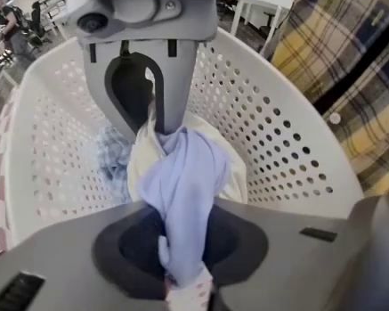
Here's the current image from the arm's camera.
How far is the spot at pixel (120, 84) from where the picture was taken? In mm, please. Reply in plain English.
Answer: The camera is 102 millimetres from the spot at pixel (120, 84).
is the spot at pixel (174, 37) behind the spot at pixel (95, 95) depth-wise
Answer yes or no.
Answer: no
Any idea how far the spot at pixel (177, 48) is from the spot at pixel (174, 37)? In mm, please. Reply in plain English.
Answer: Approximately 8 millimetres.
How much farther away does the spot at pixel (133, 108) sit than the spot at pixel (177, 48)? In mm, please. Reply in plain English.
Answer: My estimate is 53 millimetres.
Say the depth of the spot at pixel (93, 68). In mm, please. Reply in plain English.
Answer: That's 74 millimetres.
